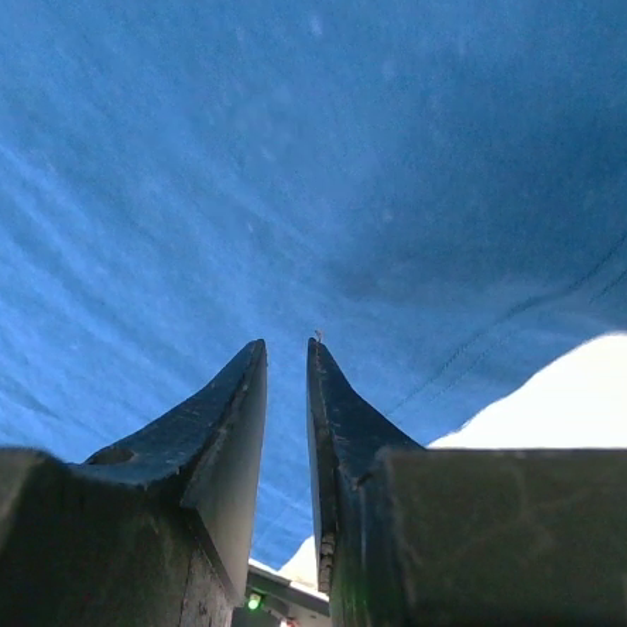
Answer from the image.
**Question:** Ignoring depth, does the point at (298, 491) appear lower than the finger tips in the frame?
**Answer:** yes

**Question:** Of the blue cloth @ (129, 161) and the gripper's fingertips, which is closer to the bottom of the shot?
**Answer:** the gripper's fingertips

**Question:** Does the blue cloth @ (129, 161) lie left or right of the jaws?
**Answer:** left

